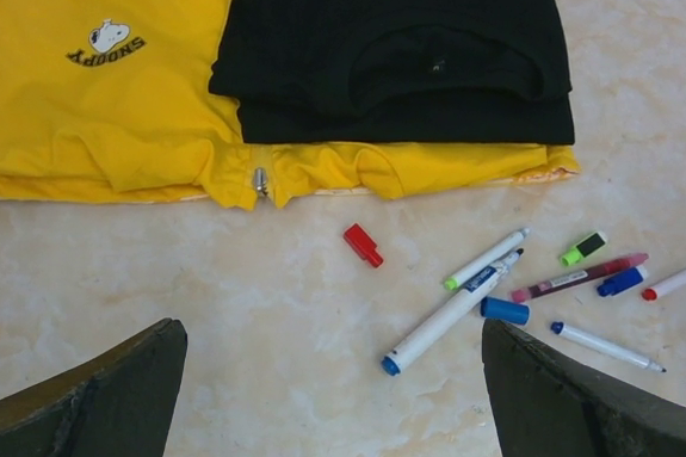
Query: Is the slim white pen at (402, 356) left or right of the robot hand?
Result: right
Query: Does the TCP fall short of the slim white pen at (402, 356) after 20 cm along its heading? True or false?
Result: false
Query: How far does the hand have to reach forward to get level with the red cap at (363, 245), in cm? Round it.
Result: 17 cm
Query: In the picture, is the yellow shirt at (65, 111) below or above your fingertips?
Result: above
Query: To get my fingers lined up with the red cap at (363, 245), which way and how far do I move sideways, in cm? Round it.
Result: right 2 cm
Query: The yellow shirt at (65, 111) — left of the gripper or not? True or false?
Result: true
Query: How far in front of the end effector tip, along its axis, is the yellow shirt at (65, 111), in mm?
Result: 233 mm
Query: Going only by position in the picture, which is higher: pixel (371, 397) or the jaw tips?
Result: the jaw tips
